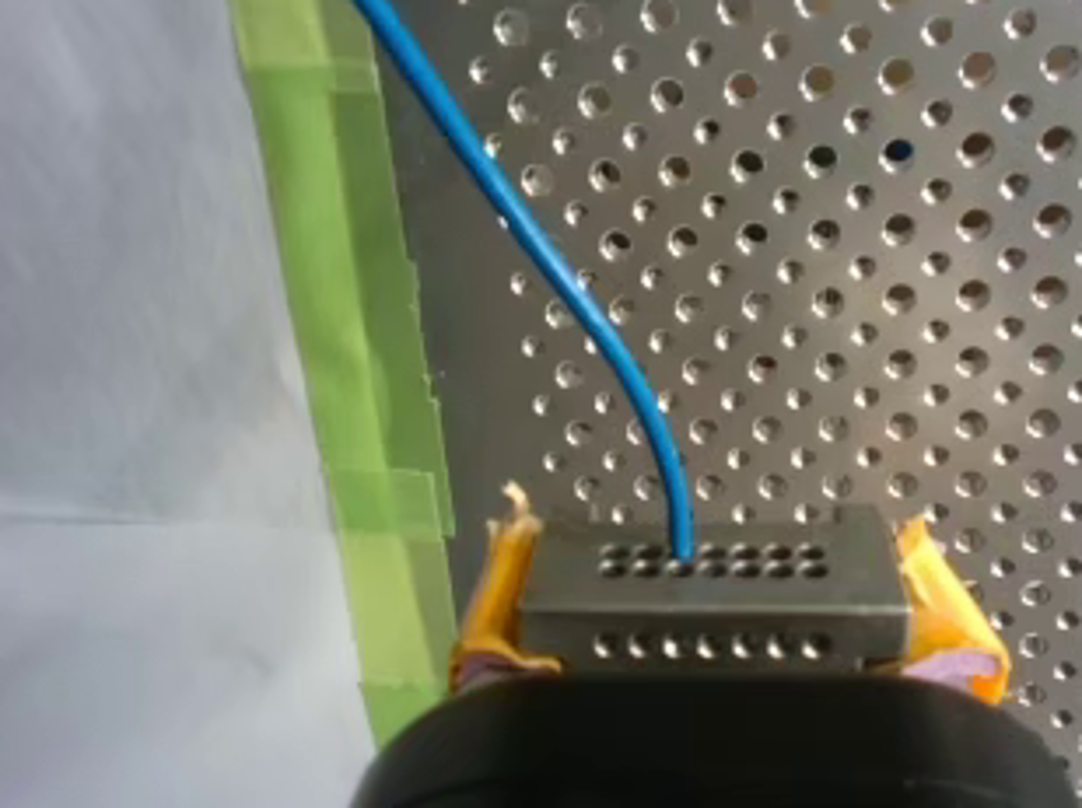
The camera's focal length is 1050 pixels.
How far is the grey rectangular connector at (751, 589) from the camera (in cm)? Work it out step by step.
Actual size ~ 3.9 cm
Opposite edges: (530, 589), (901, 589)
Size in pixels = 901 - 530 = 371 px
Depth = focal length * actual size / size in pixels = 1050 * 3.9 / 371 = 11.0 cm
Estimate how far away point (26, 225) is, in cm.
34.1
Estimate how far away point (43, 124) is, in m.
0.321
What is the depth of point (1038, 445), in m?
0.313
